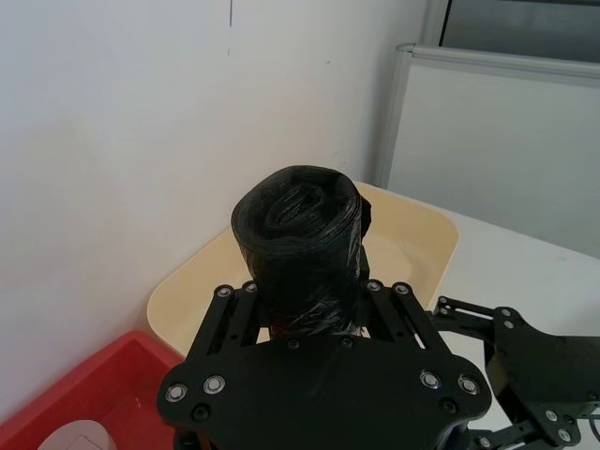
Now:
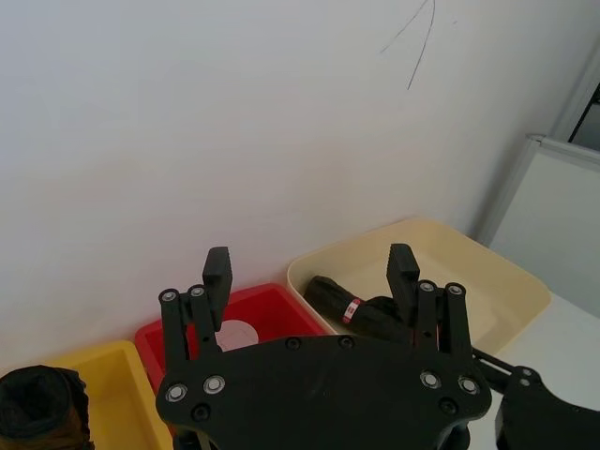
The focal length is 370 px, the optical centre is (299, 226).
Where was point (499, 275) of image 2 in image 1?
[404, 217]
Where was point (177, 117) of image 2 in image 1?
out of view
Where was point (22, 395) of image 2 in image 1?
out of view
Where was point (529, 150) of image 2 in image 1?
[403, 64]
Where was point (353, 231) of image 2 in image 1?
[228, 218]
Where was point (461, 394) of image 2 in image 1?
on the gripper
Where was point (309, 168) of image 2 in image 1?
[121, 169]
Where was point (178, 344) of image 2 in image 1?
on the gripper
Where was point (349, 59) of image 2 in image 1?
out of view
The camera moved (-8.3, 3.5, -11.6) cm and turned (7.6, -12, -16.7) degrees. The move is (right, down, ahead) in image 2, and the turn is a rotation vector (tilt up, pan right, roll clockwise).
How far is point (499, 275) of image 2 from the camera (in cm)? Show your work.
In image 1: (404, 217)
Lens distortion: small
Without the rotation = (404, 217) rotated by (-7.6, 12, 16.7) degrees = (486, 313)
Shift in y = 313 - 275 = 38 px
Pixels from centre = 313 - 226 = 87 px
Depth = (focal length * move down - pixels from centre * move ahead) / shift = (370 * 3.5 - 87 * (-11.6)) / 38 = (1295 - (-1009.2)) / 38 = 2304.2 / 38 = 60.6 cm
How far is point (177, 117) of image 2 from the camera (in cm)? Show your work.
In image 1: out of view, so can't triangulate
Depth by eye ~ 31.2 cm
